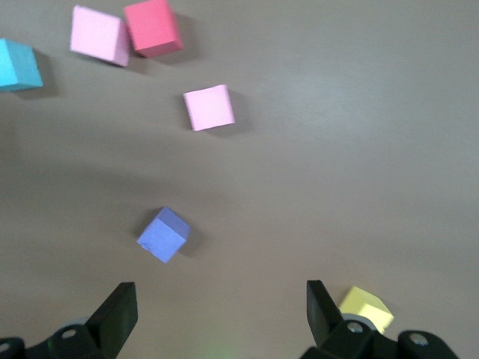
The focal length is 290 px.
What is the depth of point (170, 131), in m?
0.505
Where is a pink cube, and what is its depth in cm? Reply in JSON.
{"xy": [208, 105], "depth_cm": 43.9}
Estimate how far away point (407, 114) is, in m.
0.509
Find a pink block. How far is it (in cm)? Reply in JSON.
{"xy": [99, 33], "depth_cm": 41.4}
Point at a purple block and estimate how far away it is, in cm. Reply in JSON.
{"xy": [165, 235], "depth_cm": 48.5}
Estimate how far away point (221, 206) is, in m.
0.539
